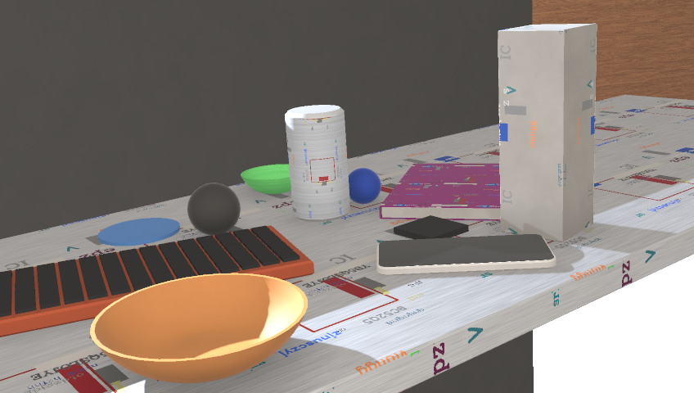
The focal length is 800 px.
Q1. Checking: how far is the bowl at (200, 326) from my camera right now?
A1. ~617 mm.

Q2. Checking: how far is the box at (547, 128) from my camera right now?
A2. ~750 mm.

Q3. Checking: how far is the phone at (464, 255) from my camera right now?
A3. ~729 mm.

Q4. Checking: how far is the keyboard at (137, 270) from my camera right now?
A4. ~719 mm.

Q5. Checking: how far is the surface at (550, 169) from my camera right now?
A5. ~758 mm.

